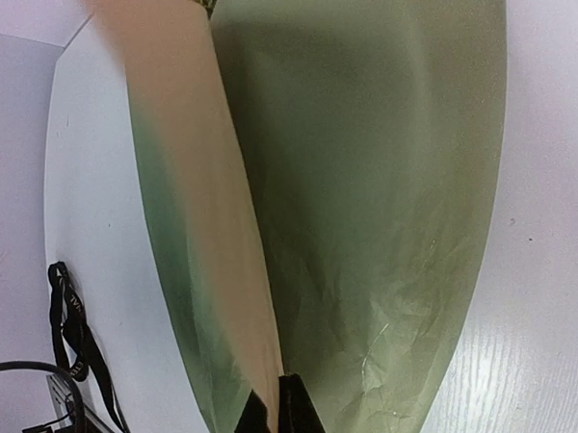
Give a pixel on a ribbon, and its distance along the optical axis in cm.
Answer:
column 77, row 341, 42 cm
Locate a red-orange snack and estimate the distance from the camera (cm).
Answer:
not in the image
Given point column 481, row 417 and point column 291, row 75, return the one closer to the camera.
Answer:
point column 481, row 417
In this picture, how far from the camera is point column 14, row 144 (cm)? Roughly is fine.
Answer:
51 cm
